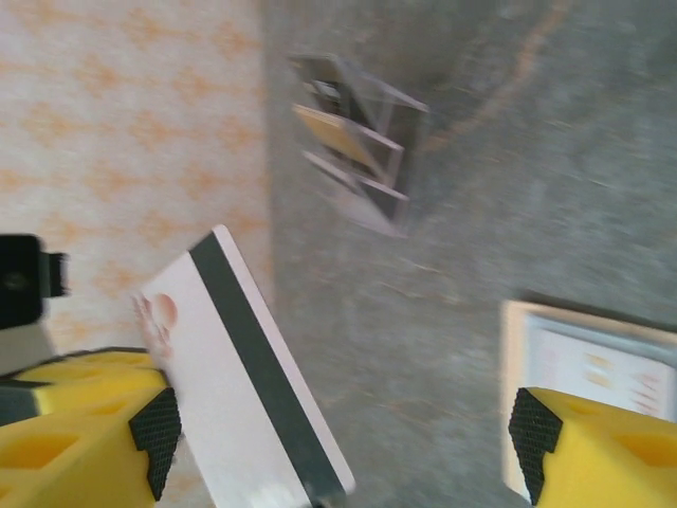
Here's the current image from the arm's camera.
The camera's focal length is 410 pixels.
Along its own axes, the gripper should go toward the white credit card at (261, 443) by 25 mm to the left and 35 mm down.
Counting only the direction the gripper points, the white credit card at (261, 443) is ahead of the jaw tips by 18 mm.
